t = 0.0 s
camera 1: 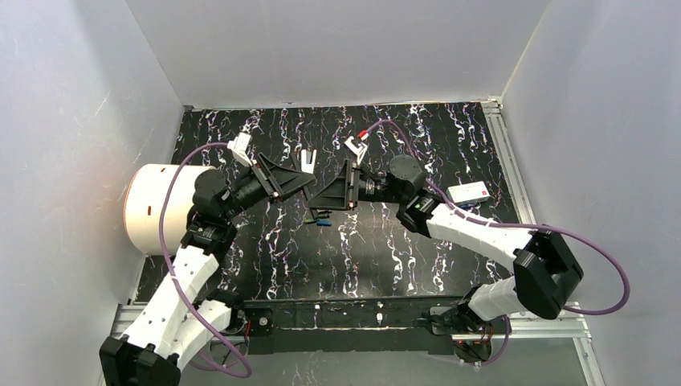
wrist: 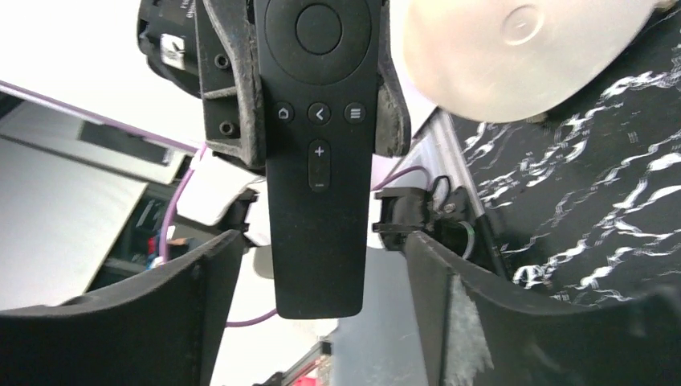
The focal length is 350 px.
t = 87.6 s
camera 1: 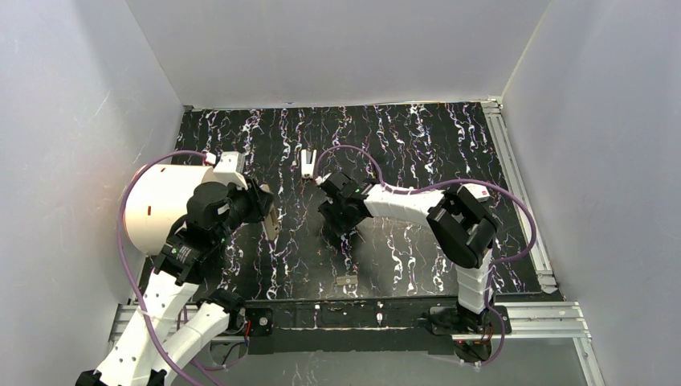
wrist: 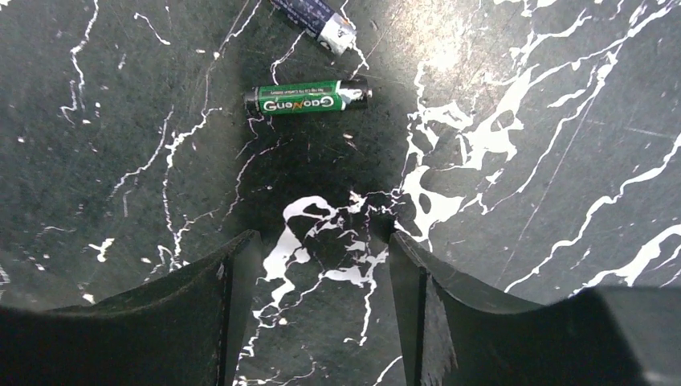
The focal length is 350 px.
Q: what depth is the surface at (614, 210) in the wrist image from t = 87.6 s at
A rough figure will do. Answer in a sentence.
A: It's about 0.14 metres away.
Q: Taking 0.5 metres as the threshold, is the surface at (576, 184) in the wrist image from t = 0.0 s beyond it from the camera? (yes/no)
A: No.
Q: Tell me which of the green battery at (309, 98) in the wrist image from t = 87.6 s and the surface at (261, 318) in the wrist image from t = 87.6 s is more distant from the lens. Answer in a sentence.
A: The surface at (261, 318) in the wrist image from t = 87.6 s is further.
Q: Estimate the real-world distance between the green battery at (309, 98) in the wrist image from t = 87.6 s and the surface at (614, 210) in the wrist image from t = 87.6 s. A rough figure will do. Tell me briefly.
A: Straight line: 0.13 metres.
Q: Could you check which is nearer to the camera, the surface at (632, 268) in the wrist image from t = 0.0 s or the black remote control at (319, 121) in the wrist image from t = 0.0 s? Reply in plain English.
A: The black remote control at (319, 121) in the wrist image from t = 0.0 s, I think.
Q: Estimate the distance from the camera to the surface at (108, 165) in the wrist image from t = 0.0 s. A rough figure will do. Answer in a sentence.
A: It's about 2.88 metres away.
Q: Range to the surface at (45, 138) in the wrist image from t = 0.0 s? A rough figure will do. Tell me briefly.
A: About 2.80 metres.
